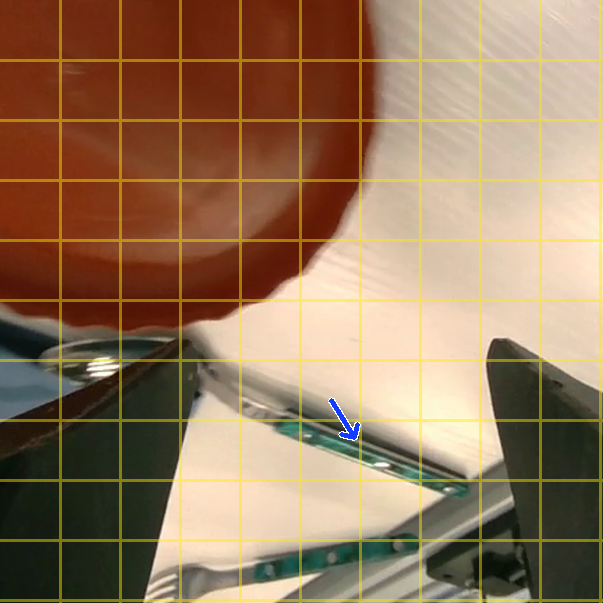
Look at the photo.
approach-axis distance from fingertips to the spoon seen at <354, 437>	25 mm
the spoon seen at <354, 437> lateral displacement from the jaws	right by 4 mm
